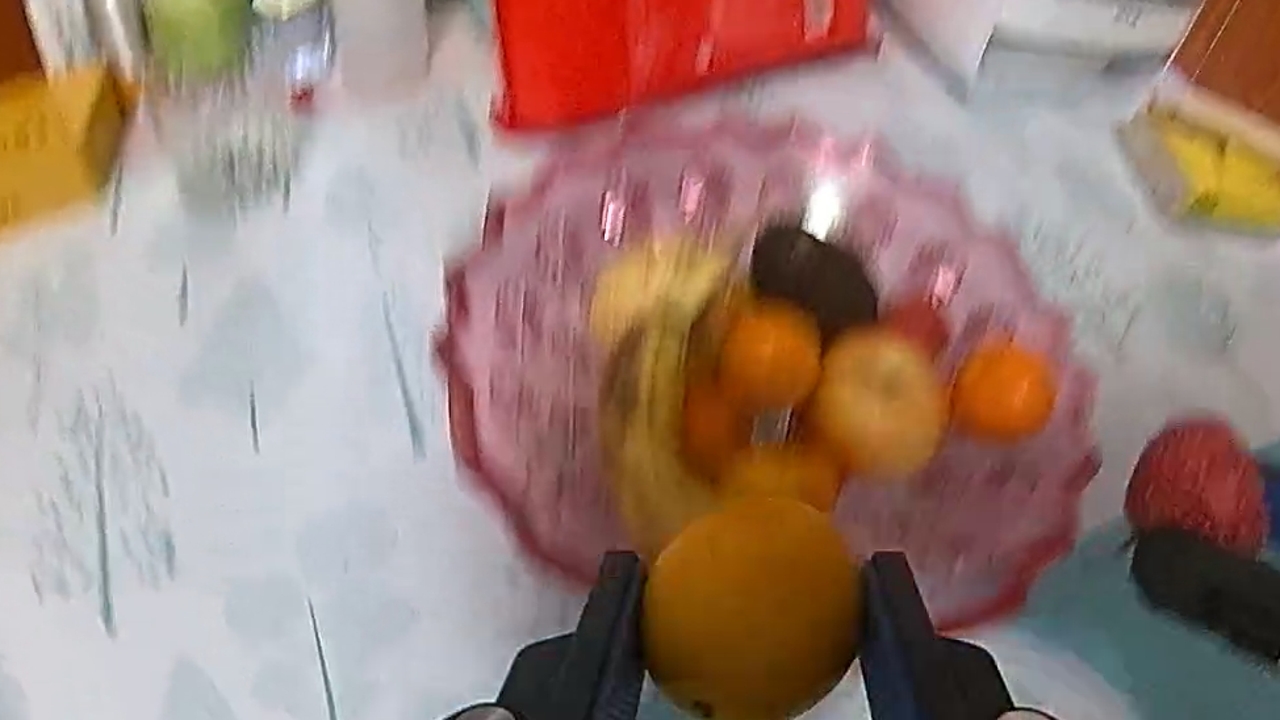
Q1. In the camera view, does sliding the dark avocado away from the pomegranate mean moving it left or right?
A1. Left

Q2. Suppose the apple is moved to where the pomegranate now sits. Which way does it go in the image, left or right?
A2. Right

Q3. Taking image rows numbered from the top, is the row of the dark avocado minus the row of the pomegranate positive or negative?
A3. Negative

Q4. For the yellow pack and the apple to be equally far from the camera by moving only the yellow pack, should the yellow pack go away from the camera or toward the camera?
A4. Toward the camera

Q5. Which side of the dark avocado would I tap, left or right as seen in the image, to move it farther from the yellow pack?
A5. Right

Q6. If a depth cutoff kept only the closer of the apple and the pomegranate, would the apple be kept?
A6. No

